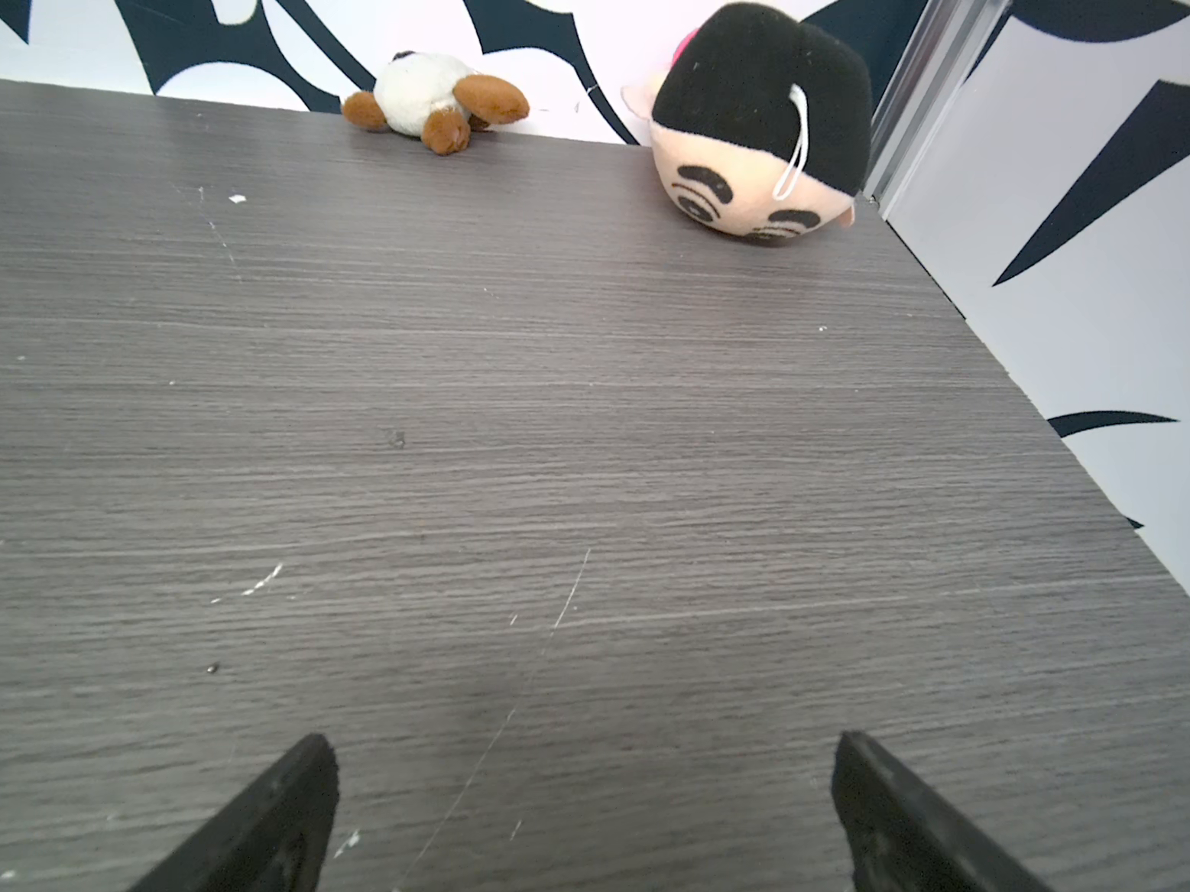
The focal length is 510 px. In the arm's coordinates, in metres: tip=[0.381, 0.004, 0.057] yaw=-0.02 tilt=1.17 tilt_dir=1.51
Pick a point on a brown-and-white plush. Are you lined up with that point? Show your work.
Brown-and-white plush: at (429, 100)
Going straight down, the gripper lands at: (564, 806)
Offset right in the picture ≈ -0.089 m
Offset up in the picture ≈ 0.333 m
Picture right, in the arm's axes = (cos(yaw), sin(yaw)) = (cos(-0.02), sin(-0.02)) = (1.000, -0.020)
Picture up, in the arm's axes = (-sin(yaw), cos(yaw)) = (0.020, 1.000)
Move = offset right × picture right + offset up × picture up = -0.089 × (1.000, -0.020) + 0.333 × (0.020, 1.000) = (-0.082, 0.335) m
New position = tip + move = (0.381, 0.004) + (-0.082, 0.335) = (0.299, 0.339) m
Distance to move = √((-0.082)² + 0.335²) = 0.345 m
Lined up (within 0.02 m)? 0.345 ≥ 0.02, so no
